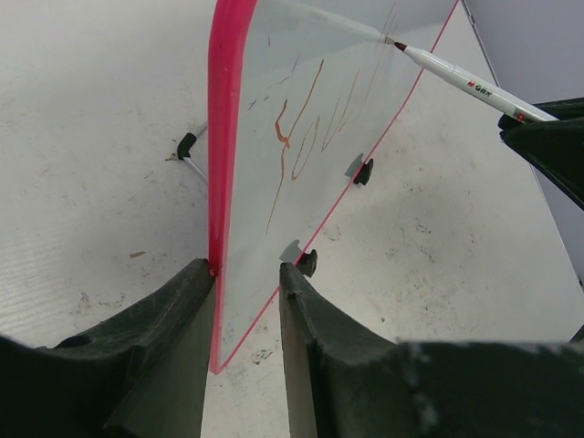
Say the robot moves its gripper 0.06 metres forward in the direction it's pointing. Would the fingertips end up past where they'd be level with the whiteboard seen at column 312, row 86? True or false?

True

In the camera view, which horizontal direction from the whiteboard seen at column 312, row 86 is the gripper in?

Left

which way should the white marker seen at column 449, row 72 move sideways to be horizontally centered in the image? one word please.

Left

